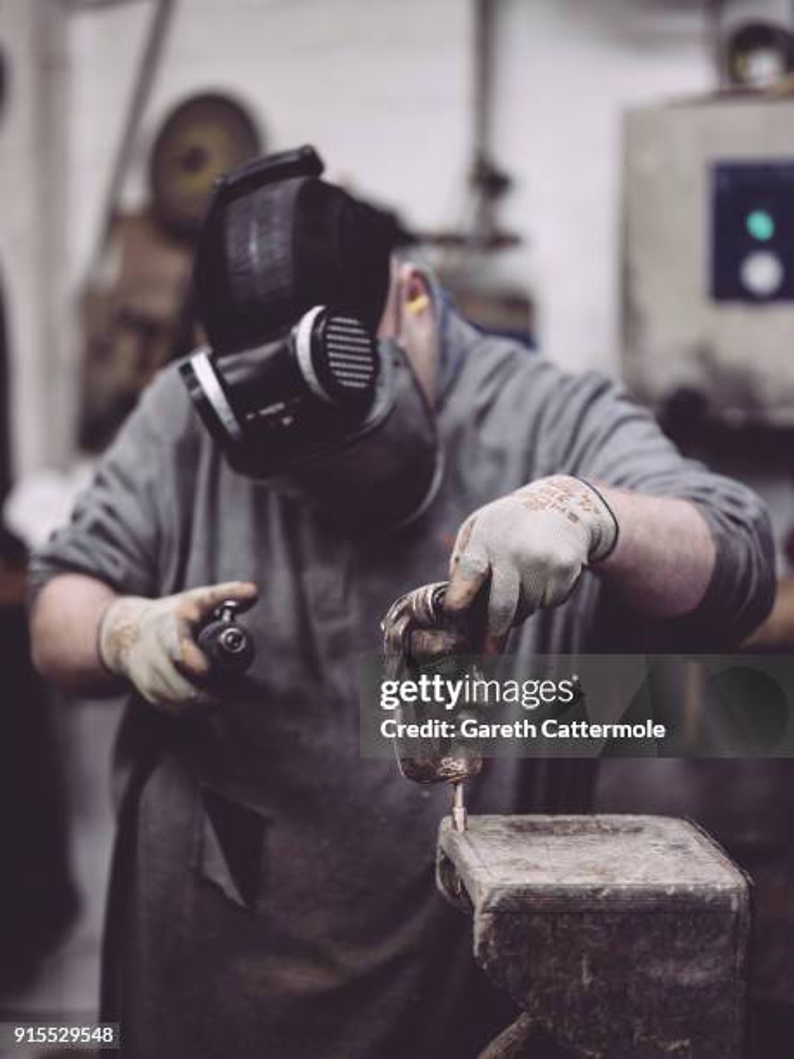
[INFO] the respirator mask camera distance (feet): 5
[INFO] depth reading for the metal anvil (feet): 4
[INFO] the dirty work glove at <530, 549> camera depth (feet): 4
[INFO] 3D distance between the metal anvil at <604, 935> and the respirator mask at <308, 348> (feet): 2
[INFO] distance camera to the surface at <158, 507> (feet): 6
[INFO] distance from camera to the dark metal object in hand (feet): 4
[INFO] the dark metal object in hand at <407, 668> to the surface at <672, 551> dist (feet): 1
